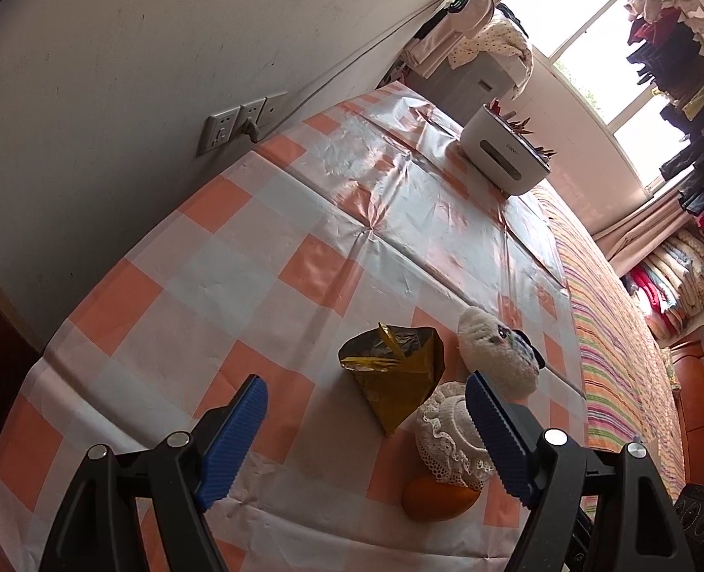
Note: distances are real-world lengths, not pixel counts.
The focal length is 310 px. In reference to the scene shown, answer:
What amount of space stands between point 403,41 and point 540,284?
118.3 centimetres

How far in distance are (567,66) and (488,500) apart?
2.75m

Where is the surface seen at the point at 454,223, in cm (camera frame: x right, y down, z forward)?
(13.9, -8.6, 40.2)

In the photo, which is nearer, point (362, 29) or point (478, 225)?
point (478, 225)

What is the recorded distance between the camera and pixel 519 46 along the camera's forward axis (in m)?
1.22

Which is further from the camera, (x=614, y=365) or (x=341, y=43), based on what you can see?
(x=341, y=43)

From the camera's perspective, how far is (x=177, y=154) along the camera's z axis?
1.410ft

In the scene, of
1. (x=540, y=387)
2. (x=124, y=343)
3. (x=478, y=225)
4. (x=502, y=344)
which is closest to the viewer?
(x=124, y=343)

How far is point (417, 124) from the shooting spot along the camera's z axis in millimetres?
560

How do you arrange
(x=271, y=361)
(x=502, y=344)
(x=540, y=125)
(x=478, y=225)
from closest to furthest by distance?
(x=271, y=361) → (x=502, y=344) → (x=478, y=225) → (x=540, y=125)

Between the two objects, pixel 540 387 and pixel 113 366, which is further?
pixel 540 387

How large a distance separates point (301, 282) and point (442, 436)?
0.14 meters

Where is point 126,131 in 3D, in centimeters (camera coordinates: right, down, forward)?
(-29.0, -19.8, 28.3)

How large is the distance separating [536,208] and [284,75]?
0.72 m

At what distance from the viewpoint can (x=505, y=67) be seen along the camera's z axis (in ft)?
4.36

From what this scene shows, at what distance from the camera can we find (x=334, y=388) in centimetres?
19.2

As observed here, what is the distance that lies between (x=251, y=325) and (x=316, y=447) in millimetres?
84

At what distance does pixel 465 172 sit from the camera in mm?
544

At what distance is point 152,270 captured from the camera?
0.17m

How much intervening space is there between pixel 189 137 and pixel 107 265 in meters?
0.26

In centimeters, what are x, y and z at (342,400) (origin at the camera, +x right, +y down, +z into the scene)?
(-0.7, 7.3, 19.0)

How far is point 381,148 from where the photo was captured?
0.41m

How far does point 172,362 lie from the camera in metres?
0.15
